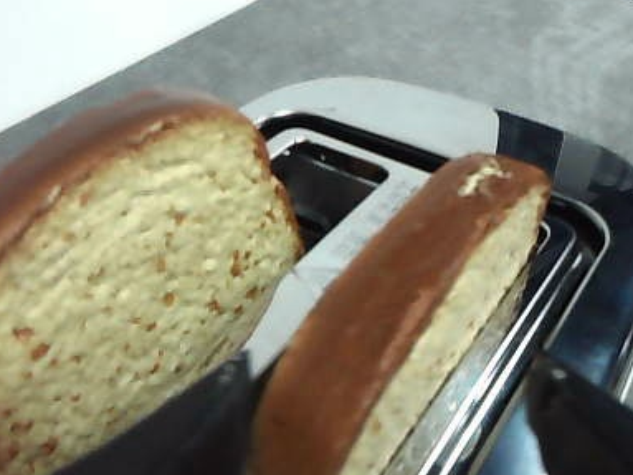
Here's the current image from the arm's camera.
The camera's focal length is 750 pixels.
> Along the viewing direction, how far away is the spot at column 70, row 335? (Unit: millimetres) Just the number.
172
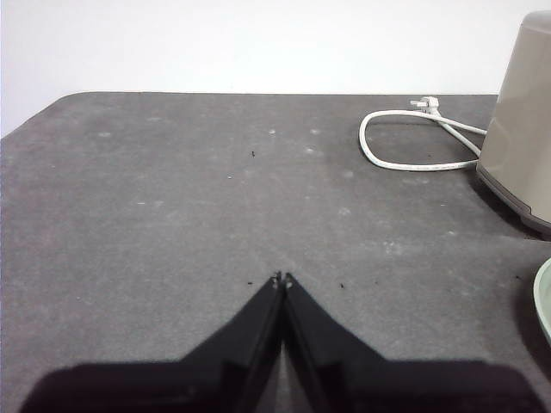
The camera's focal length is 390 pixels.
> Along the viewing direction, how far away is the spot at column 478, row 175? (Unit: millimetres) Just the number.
437
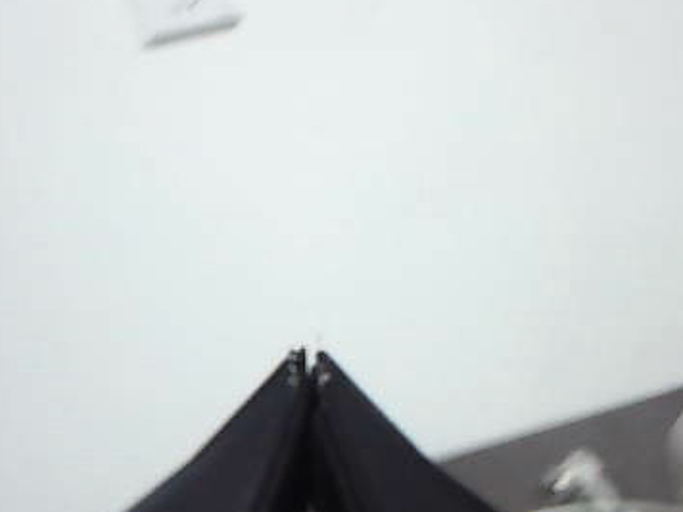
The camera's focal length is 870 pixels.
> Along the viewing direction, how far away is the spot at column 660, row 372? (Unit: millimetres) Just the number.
935
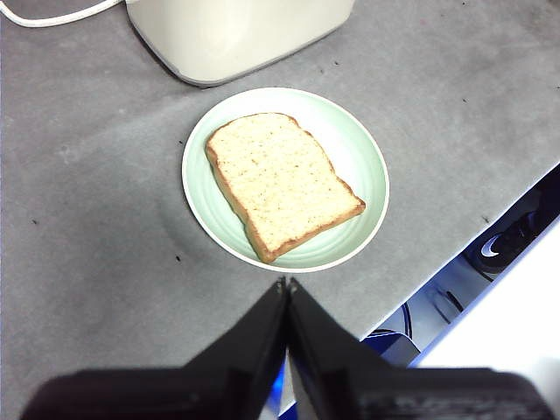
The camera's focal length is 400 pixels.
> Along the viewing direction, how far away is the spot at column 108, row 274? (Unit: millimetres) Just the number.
335
